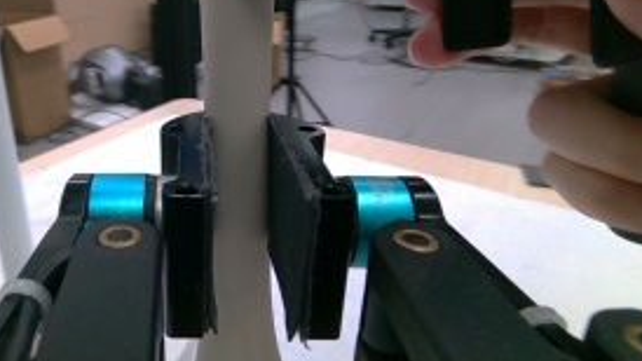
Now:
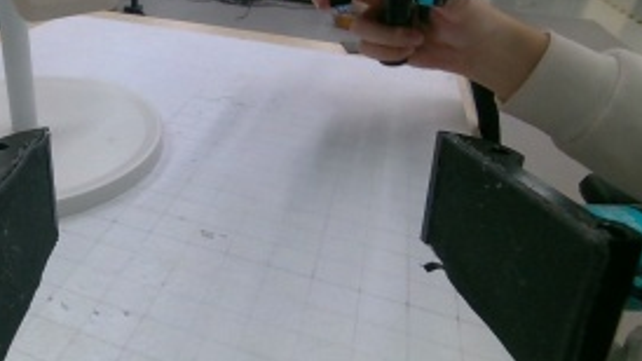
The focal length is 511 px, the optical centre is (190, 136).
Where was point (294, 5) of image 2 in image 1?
[487, 68]
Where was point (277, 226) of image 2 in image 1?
out of view
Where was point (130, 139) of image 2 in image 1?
hidden
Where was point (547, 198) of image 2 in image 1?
on the gripper
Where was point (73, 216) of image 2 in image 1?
out of view
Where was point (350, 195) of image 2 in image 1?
out of view
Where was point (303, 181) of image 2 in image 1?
out of view
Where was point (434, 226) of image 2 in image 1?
on the gripper
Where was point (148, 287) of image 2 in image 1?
out of view
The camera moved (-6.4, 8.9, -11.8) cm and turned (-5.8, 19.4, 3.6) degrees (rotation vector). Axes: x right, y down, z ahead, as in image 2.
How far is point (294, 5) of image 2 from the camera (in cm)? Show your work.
Same point in image 1: (487, 68)
Lens distortion: small
With the camera's turn undone = (487, 68) rotated by (5.8, -19.4, -3.6) degrees = (285, 14)
Shift in x = 285 − 294 = -9 px, too small to triangulate
Estimated depth ≈ 348.2 cm
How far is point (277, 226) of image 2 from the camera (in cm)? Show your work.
Same point in image 1: out of view, so can't triangulate
Estimated depth ≈ 30.8 cm
